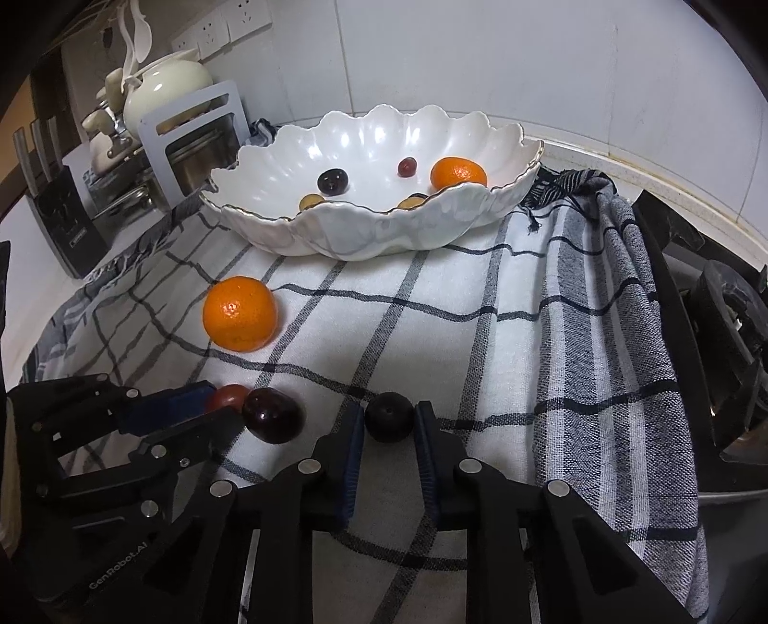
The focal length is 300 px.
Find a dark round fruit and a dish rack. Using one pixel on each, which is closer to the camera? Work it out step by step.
Dark round fruit: pixel (389, 426), depth ≈ 11.6 cm
Dish rack: pixel (191, 144), depth ≈ 29.0 cm
Comparison: 11.6 < 29.0
Closer to the camera: dark round fruit
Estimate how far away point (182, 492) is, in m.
0.109
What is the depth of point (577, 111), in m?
0.217
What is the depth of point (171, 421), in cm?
11.4
